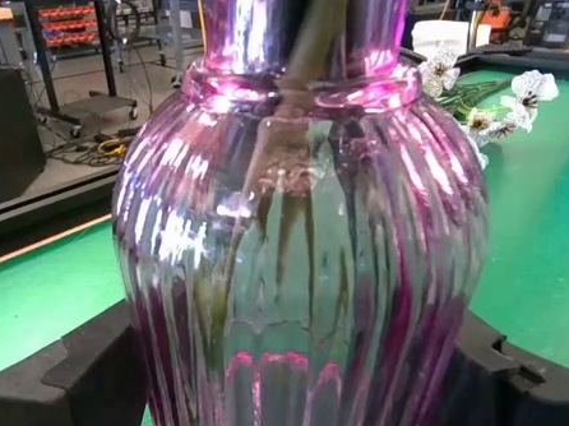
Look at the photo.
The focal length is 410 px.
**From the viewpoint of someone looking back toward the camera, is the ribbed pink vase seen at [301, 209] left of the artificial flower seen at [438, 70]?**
No.

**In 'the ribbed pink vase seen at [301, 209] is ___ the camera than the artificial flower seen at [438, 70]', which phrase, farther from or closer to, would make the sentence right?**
Closer to.

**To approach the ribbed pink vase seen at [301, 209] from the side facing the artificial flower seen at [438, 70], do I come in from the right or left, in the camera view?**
Right.

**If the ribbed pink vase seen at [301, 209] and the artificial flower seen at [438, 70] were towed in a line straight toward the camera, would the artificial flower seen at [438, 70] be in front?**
No.

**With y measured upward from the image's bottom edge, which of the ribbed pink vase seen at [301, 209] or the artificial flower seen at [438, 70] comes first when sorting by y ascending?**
The ribbed pink vase.

